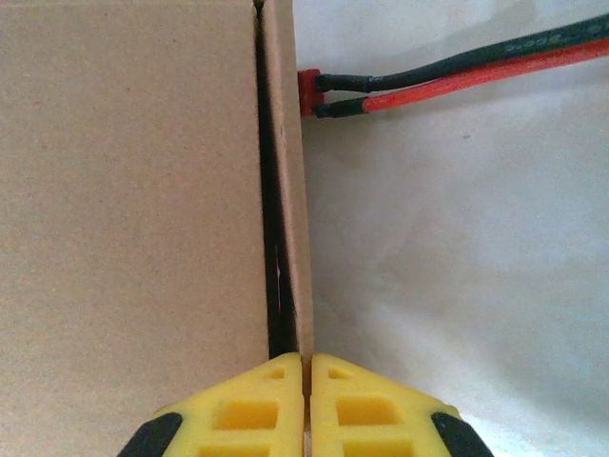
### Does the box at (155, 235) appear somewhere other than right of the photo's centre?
yes

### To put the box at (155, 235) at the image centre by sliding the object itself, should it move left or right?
right

